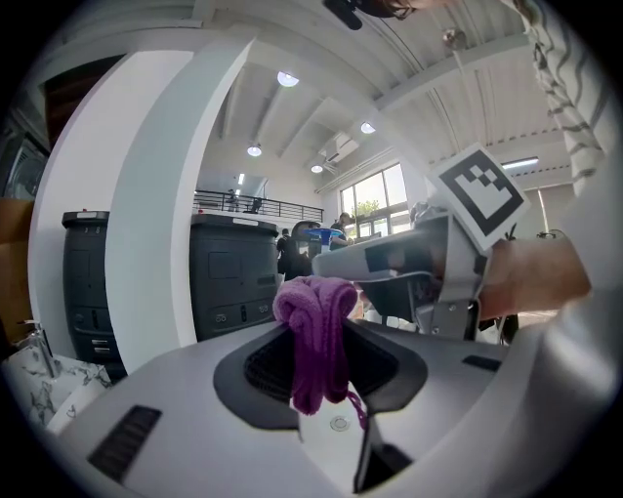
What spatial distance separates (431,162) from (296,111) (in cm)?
453.9

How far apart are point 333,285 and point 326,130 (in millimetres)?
6441

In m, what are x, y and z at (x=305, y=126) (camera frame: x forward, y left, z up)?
(4.353, 0.242, 4.371)

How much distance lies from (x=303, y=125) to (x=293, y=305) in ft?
20.051

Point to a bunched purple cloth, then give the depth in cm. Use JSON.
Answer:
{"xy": [316, 337], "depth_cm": 8.6}

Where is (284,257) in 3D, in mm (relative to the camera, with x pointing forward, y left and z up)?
(1164, 214, -66)

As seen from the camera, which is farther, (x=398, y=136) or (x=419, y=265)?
(x=398, y=136)

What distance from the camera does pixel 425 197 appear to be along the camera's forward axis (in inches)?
146.43

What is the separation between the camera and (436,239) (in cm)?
8.2

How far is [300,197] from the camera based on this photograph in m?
6.812

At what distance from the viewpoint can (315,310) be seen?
8.9cm

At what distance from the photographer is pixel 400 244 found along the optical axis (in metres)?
0.096

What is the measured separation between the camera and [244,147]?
496.4 centimetres

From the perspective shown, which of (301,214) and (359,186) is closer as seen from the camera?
(359,186)

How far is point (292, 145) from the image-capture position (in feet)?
17.144

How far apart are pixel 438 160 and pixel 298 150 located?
525.6 cm

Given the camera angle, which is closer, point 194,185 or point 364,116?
point 194,185

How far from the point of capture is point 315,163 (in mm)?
6018
